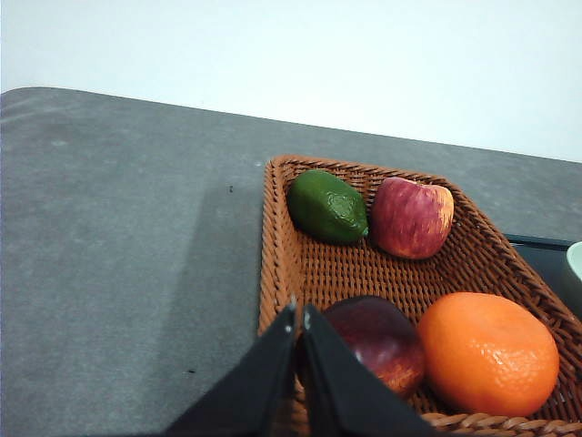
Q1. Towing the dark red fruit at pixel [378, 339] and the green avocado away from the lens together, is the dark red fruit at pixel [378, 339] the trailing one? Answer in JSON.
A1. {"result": "yes"}

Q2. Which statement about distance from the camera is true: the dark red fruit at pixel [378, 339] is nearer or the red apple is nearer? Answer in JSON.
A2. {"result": "the dark red fruit is nearer"}

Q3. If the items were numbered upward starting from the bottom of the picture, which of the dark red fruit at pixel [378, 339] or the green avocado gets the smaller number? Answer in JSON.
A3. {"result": "the dark red fruit"}

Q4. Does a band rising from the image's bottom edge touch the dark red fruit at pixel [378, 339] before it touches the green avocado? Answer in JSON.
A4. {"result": "yes"}

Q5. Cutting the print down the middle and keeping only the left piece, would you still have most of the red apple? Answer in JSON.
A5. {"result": "no"}

